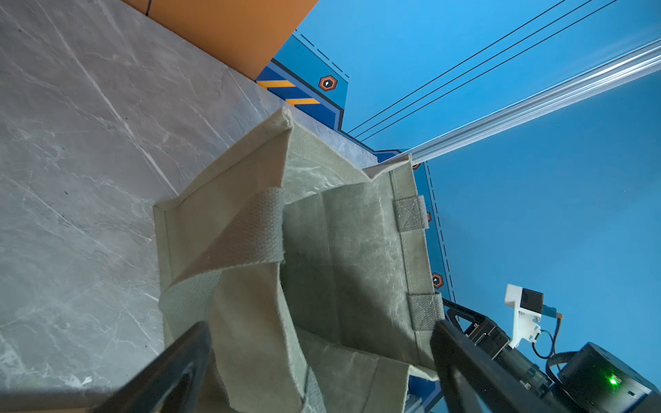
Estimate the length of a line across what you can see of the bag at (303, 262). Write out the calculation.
Actual size ≈ 36.2 cm
Edge pixels: (160, 270), (427, 256)
Apparent size = √((427 − 160)² + (270 − 256)²) = 267 px
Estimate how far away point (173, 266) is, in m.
0.334
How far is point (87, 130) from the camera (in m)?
0.305
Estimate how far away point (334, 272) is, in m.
0.361
